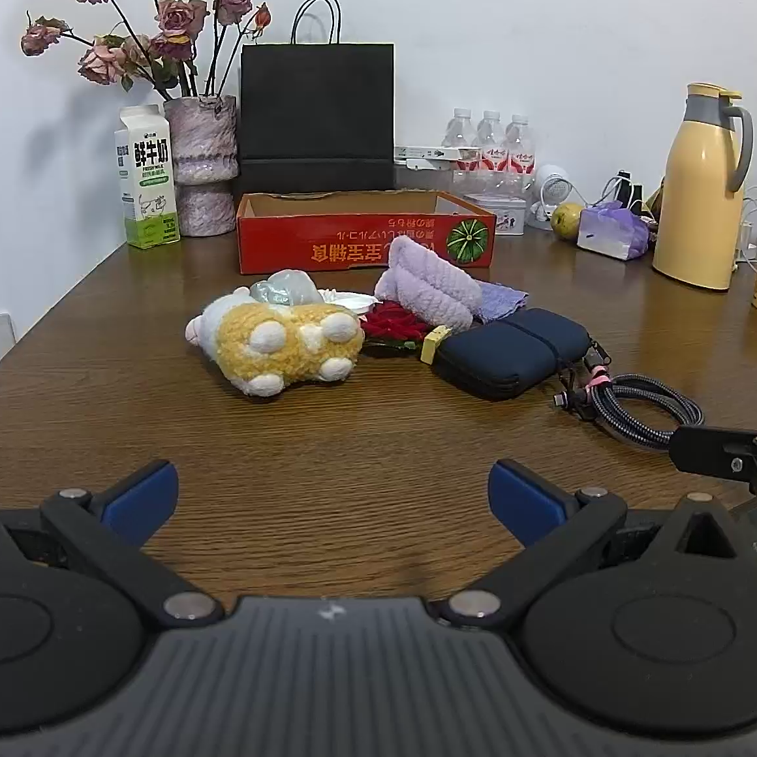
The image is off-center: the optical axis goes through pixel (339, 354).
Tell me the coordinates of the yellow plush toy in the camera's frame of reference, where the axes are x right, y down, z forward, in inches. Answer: (-1.7, 0.1, 12.0)
